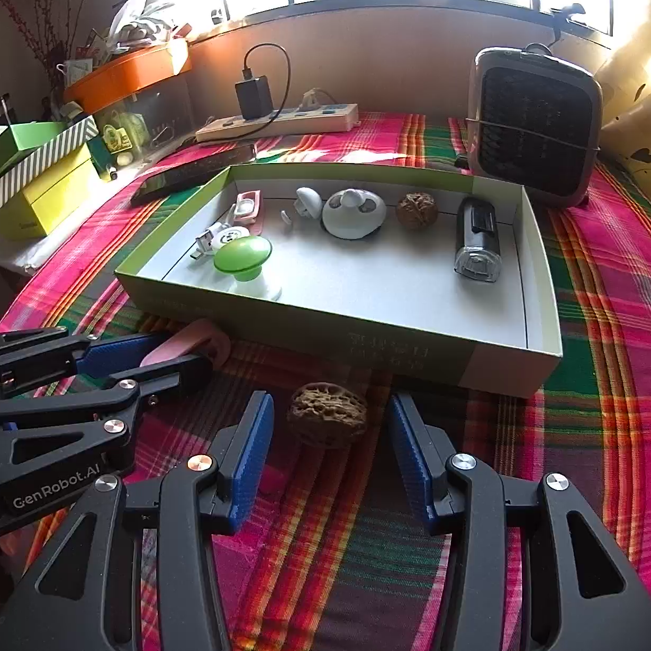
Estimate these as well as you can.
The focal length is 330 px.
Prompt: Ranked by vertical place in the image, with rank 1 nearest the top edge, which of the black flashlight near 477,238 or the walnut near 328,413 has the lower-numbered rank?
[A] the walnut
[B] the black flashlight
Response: B

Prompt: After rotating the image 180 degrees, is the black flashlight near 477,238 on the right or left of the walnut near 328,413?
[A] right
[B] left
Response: B

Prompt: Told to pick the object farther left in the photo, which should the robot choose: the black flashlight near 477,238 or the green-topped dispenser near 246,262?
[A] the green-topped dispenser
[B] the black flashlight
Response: A

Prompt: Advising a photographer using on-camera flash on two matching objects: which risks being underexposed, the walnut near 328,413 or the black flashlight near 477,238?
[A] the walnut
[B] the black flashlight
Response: B

